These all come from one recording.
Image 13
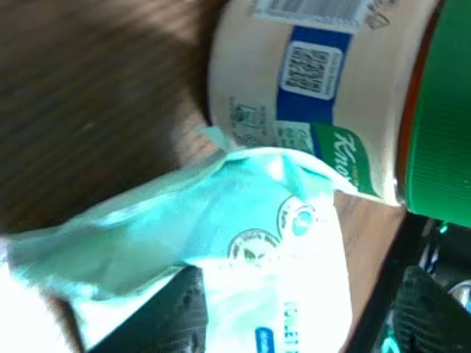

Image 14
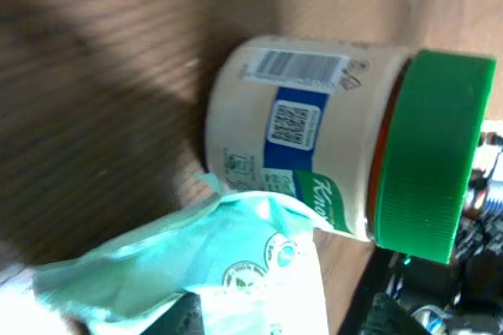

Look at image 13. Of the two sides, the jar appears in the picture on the right.
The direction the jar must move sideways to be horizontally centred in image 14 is left.
